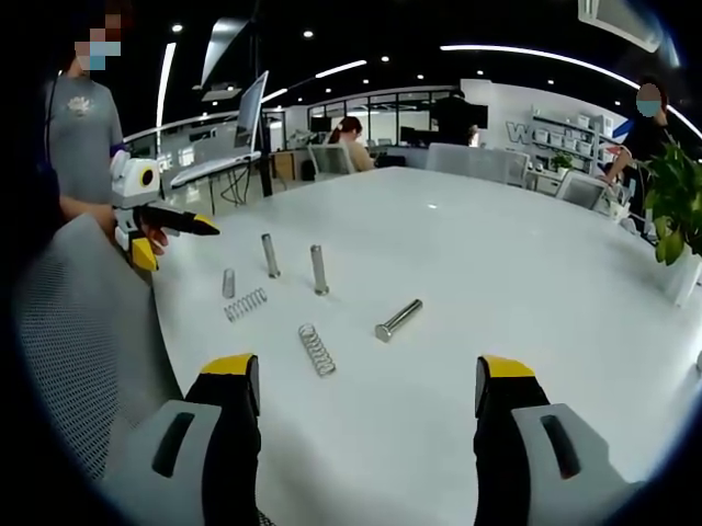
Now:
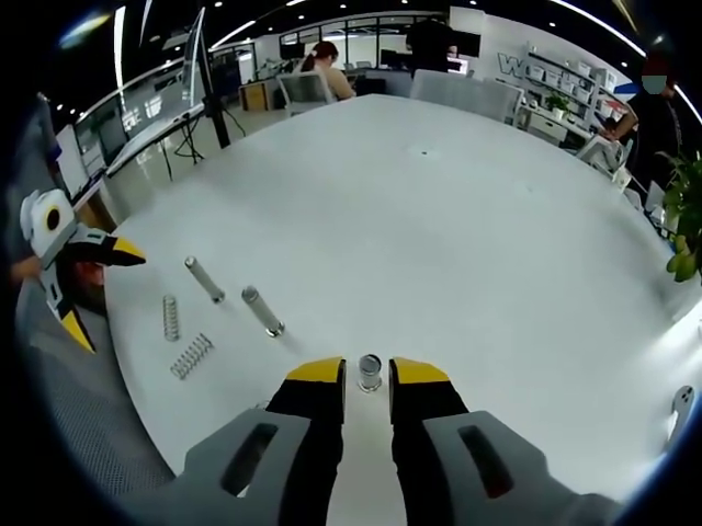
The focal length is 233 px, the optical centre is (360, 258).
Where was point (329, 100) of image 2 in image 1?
[351, 171]
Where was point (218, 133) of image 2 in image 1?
[263, 184]
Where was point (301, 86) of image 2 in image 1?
[328, 157]
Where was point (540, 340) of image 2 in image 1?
[531, 307]
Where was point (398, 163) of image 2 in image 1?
[414, 211]
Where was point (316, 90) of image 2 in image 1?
[340, 162]
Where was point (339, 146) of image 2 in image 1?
[368, 200]
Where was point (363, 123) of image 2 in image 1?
[386, 186]
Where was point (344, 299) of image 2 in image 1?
[375, 278]
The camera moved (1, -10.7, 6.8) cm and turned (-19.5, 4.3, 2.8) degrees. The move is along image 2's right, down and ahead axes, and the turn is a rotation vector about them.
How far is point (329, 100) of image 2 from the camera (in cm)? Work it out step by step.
In image 1: (351, 171)
Lens distortion: too large to triangulate
Depth ≈ 154.2 cm
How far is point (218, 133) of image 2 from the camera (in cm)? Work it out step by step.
In image 1: (263, 184)
Lens distortion: too large to triangulate
Depth ≈ 55.3 cm
